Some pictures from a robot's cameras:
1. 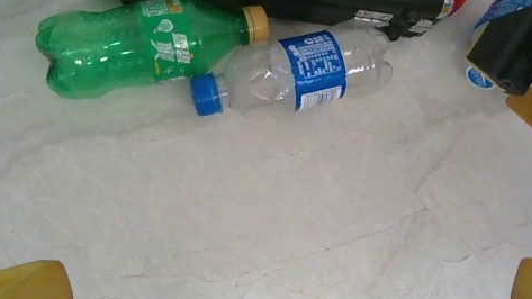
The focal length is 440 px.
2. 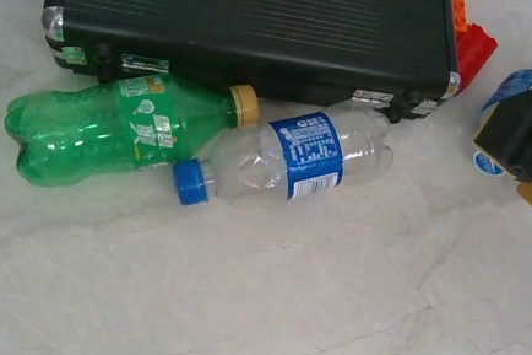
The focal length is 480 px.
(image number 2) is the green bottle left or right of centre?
left

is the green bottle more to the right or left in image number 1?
left

